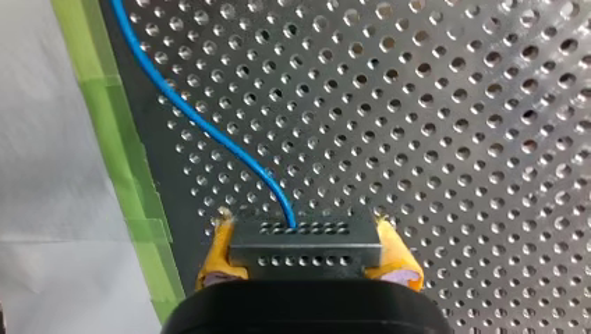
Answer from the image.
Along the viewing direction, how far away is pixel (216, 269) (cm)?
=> 11 cm
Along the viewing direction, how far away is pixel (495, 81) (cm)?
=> 26 cm
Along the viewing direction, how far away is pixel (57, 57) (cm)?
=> 33 cm
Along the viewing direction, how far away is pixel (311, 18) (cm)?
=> 27 cm
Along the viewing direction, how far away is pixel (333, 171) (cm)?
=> 31 cm
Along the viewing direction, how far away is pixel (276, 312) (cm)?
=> 8 cm
